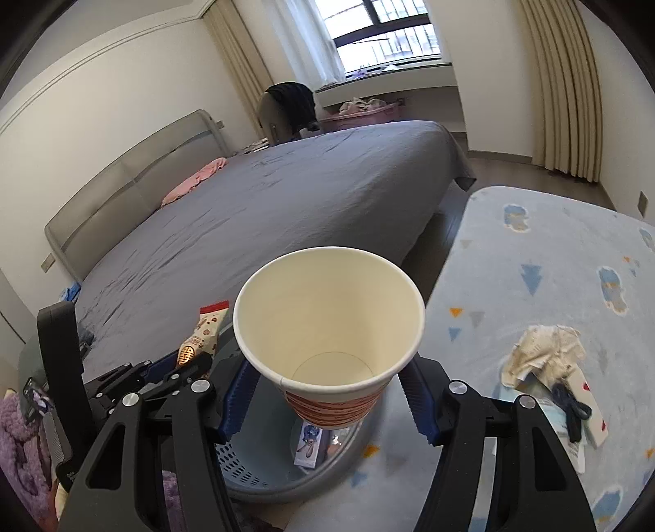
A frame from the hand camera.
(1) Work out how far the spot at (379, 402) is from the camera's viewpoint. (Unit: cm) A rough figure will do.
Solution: ~22 cm
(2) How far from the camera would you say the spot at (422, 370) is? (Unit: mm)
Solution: ~84 mm
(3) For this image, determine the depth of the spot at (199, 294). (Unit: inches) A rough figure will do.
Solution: ~17 in
